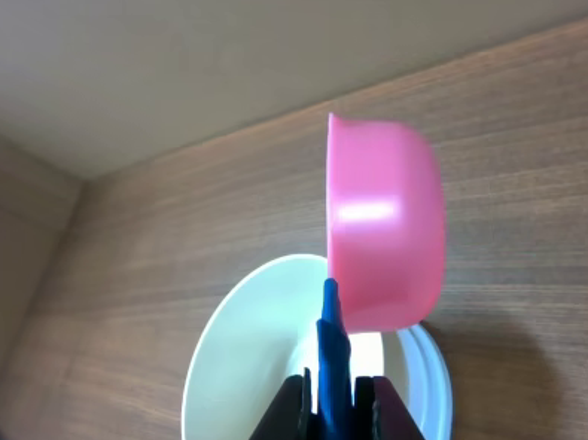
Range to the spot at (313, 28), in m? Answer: About 0.479 m
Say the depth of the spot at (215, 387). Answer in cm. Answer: About 36.0 cm
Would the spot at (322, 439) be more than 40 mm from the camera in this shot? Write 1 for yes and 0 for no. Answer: 1
